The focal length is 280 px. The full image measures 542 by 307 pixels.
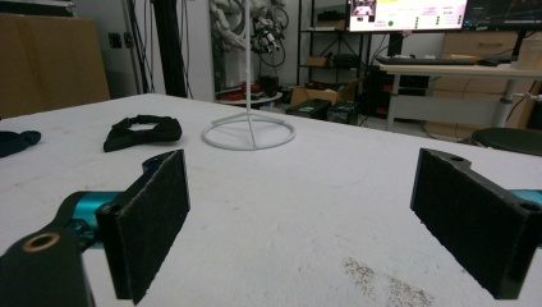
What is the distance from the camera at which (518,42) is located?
144.2 cm

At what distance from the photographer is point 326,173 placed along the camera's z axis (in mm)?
294

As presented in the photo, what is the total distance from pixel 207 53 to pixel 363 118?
1.574 m

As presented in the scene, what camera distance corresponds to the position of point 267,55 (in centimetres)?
348.7

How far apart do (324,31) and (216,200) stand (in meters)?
3.019

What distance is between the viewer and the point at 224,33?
2701 mm

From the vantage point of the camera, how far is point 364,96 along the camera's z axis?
274.0 centimetres

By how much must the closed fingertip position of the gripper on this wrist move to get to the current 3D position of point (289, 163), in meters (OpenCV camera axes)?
(0.013, 0.005, 0.205)

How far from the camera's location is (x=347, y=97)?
8.698 ft

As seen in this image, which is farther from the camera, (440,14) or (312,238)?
(440,14)

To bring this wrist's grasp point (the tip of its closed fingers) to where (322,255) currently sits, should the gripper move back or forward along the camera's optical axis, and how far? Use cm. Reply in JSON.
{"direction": "forward", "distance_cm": 7.2}

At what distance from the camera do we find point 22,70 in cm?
140.8

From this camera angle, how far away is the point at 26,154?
34.4 cm

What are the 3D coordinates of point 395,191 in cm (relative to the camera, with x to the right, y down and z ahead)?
(11.7, 3.6, 25.9)

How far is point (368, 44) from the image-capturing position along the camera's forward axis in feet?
9.526

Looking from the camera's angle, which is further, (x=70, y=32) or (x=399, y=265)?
(x=70, y=32)

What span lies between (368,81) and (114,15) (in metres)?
2.175

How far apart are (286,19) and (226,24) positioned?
0.865m

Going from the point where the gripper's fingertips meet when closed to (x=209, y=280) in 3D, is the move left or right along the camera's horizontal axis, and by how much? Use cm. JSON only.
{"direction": "left", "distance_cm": 4.6}

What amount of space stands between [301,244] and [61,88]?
190.4cm

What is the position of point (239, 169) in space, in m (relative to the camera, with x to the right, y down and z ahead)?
(-0.034, 0.018, 0.304)

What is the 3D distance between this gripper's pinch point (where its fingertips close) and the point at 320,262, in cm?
9.5

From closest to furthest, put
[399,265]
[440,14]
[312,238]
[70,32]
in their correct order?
[399,265] → [312,238] → [440,14] → [70,32]

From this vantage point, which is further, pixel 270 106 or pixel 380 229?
pixel 270 106

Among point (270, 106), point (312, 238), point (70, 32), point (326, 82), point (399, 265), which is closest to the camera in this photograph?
point (399, 265)

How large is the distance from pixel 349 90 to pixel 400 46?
3.284ft

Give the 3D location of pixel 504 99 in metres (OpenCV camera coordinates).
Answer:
(1.265, -0.292, 1.492)
